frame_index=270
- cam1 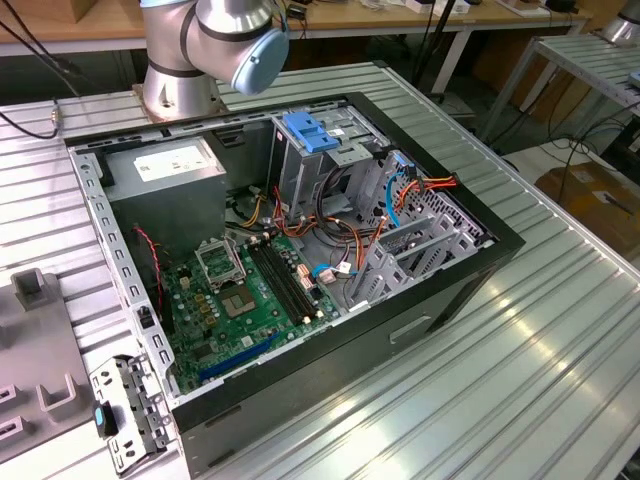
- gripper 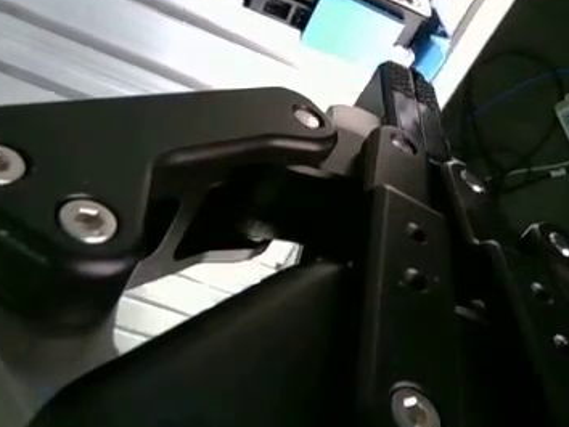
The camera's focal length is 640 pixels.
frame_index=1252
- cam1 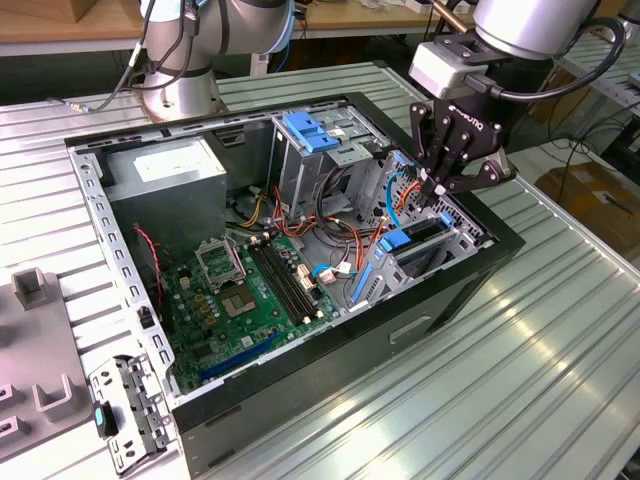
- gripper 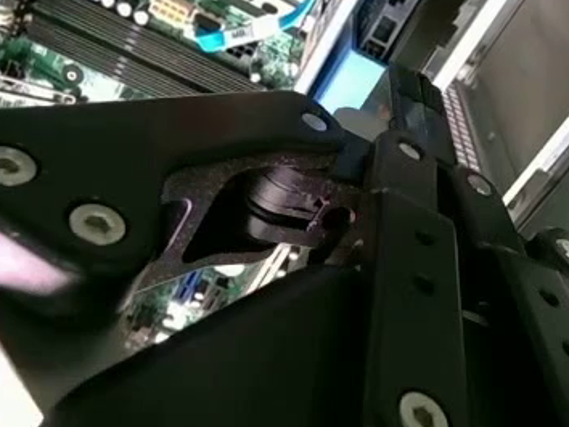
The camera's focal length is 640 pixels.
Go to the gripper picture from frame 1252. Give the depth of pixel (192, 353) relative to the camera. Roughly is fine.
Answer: 3 inches
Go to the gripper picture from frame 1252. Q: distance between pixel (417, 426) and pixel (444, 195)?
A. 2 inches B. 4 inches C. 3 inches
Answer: C. 3 inches
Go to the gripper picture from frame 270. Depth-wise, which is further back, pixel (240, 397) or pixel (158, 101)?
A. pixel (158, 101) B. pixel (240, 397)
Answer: A. pixel (158, 101)
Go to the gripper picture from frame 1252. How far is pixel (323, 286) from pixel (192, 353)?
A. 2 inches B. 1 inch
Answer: B. 1 inch
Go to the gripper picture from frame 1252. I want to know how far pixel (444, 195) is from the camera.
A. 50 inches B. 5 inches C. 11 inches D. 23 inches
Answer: B. 5 inches
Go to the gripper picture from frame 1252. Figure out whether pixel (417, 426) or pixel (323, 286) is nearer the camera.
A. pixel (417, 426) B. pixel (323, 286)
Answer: A. pixel (417, 426)
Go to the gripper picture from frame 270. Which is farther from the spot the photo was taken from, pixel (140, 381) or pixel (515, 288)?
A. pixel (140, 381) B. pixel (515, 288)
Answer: B. pixel (515, 288)
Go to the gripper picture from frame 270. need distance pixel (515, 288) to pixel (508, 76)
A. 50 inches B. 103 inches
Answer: A. 50 inches
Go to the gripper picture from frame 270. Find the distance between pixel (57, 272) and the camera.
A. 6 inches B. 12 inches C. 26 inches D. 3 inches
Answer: D. 3 inches
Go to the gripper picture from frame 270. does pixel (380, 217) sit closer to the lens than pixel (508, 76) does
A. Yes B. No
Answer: A. Yes
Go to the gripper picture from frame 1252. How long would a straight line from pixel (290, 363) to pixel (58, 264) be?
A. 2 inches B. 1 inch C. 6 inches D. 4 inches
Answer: B. 1 inch
